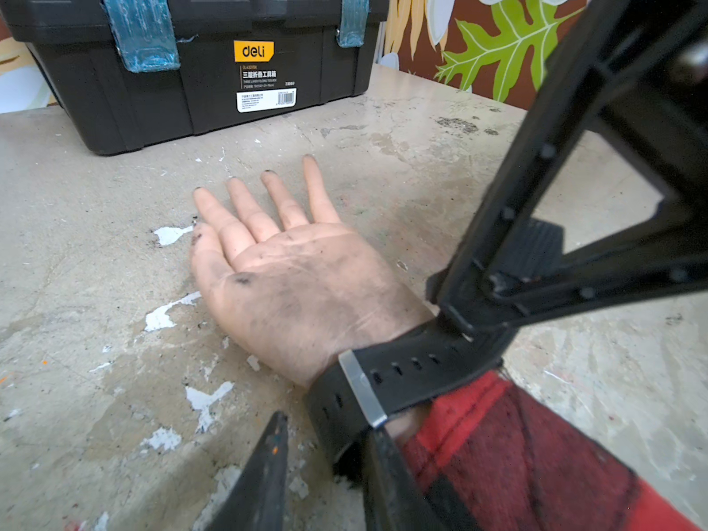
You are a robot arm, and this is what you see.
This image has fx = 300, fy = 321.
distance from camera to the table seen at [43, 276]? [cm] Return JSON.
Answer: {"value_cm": 16.9}
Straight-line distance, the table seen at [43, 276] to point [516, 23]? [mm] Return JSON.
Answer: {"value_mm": 704}
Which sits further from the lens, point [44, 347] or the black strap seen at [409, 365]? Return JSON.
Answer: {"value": "point [44, 347]"}
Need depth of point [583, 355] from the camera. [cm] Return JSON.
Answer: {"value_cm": 18.5}
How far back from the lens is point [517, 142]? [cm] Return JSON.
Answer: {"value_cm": 8.0}
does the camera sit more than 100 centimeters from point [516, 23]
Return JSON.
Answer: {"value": false}
